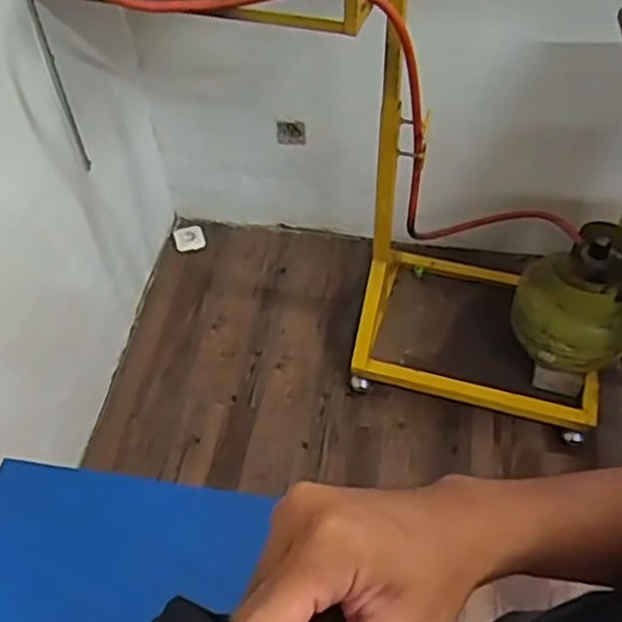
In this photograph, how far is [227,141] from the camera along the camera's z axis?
1934mm

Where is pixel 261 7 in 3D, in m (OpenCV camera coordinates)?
(-0.076, -0.466, 1.083)

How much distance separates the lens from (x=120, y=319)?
1821mm

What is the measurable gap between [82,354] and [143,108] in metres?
0.675

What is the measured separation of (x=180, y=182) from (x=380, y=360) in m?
0.805

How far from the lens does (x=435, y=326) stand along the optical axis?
5.717 feet

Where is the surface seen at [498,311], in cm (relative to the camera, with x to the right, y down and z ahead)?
(45.2, 0.1, 175.5)

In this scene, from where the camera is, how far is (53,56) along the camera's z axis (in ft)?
4.404

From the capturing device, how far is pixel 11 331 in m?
1.352

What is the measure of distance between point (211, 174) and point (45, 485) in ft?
4.455

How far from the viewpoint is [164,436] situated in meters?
1.720

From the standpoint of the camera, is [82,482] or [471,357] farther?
[471,357]

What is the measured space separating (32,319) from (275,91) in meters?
0.799

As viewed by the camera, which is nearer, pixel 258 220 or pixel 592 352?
pixel 592 352

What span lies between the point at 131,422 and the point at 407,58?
1042 mm

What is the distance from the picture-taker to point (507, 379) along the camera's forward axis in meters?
1.692

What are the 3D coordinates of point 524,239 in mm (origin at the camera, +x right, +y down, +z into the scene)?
(587, -199, 1997)

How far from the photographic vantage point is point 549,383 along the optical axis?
168.6cm

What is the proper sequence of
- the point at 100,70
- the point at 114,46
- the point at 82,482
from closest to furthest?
the point at 82,482 → the point at 100,70 → the point at 114,46

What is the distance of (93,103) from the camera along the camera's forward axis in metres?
1.521

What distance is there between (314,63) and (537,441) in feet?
3.283

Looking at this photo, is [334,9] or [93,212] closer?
[334,9]

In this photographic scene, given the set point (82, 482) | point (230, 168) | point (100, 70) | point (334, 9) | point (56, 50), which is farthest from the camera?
point (230, 168)
